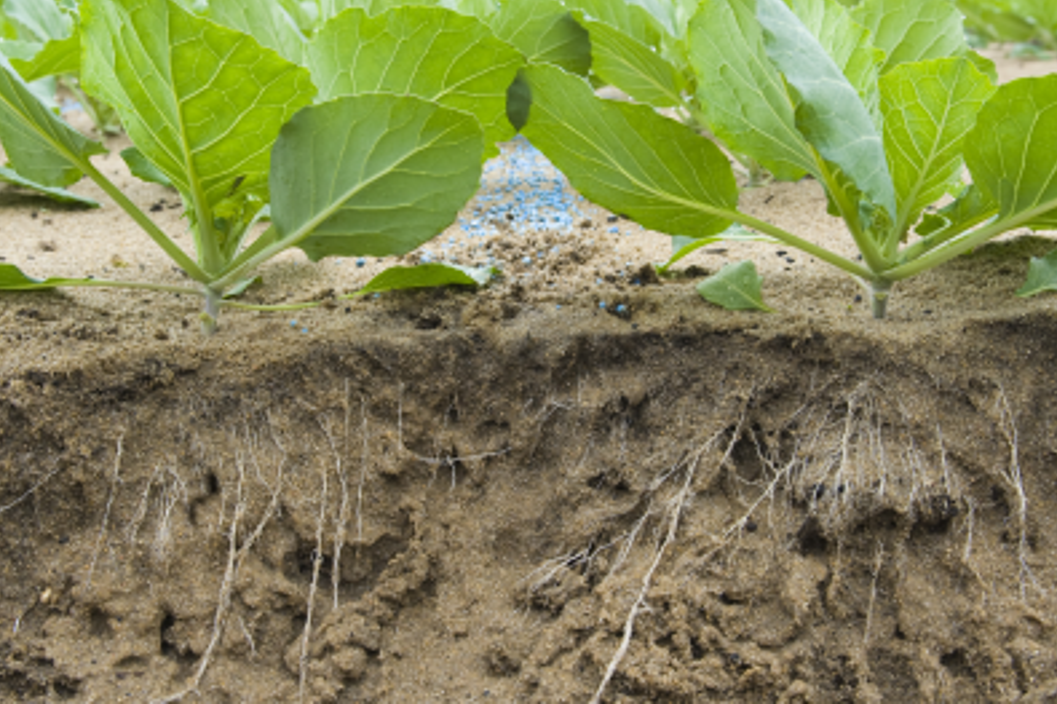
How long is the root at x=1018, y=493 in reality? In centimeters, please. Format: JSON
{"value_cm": 9.0}
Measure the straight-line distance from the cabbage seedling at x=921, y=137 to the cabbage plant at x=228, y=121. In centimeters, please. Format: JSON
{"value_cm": 27.4}
